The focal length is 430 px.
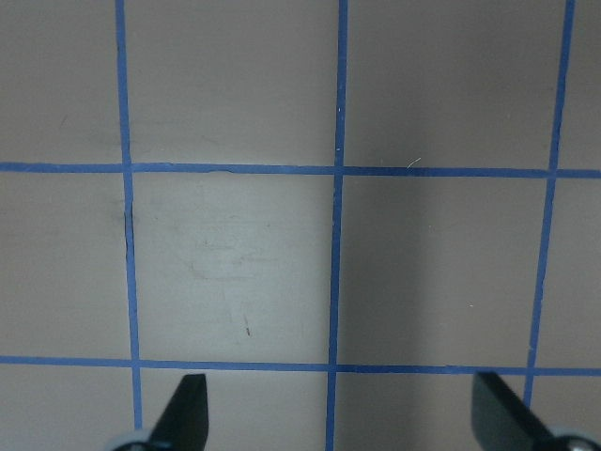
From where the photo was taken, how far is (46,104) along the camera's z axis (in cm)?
48.4

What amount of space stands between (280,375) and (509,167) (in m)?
0.362

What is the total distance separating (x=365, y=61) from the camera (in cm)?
47.4

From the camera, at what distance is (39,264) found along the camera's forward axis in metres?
0.513

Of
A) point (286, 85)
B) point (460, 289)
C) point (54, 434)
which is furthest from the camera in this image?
point (54, 434)

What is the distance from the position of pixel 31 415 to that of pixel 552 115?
2.361ft

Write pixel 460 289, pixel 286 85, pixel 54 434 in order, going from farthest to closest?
1. pixel 54 434
2. pixel 460 289
3. pixel 286 85

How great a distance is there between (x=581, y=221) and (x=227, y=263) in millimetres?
412

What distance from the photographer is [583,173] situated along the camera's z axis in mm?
489

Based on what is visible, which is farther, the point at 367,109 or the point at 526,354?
the point at 526,354

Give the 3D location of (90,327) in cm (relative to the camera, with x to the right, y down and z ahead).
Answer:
(-25.9, 12.4, 52.5)

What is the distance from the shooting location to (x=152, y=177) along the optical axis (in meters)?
0.496

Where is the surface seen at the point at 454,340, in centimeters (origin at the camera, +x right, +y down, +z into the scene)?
(18.0, 13.9, 52.1)

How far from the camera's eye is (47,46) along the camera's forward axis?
475 mm

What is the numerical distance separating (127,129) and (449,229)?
1.257 ft

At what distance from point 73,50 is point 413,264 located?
450 millimetres

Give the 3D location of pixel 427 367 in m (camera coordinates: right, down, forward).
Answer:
(0.149, 0.174, 0.527)

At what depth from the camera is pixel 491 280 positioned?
1.671 feet

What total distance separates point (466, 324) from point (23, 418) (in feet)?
1.843

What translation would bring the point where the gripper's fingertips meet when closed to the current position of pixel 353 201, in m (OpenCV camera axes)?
(0.044, -0.085, 0.337)

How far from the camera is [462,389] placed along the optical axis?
20.90 inches

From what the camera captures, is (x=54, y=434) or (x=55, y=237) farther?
(x=54, y=434)

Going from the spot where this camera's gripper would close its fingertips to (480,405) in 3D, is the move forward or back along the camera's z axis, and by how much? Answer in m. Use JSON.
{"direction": "back", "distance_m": 0.022}

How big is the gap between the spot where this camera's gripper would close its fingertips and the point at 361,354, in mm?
383

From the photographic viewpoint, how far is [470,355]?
524 mm

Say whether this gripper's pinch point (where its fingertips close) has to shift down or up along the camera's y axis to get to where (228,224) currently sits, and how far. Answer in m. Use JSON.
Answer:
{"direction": "up", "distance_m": 0.059}
